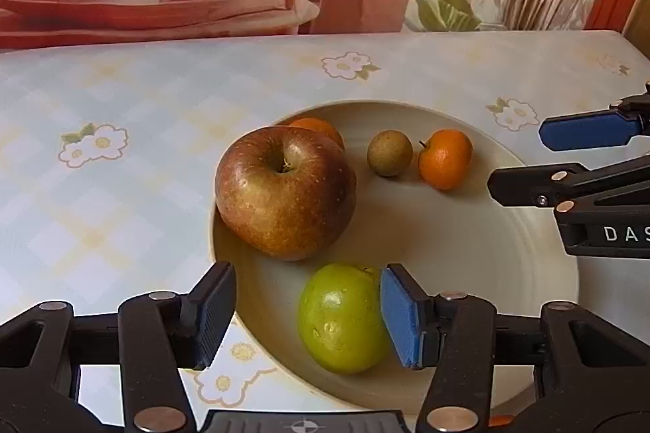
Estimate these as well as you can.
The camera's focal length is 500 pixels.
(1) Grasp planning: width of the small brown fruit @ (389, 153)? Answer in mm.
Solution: 28 millimetres.
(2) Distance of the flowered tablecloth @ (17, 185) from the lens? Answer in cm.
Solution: 26.3 centimetres.
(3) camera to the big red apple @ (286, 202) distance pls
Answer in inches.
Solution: 8.4 inches.
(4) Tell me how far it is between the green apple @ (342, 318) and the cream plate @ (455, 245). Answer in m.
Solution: 0.106 metres.
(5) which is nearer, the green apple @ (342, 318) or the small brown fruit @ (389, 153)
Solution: The green apple.
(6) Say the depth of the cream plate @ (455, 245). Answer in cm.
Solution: 26.7 centimetres.
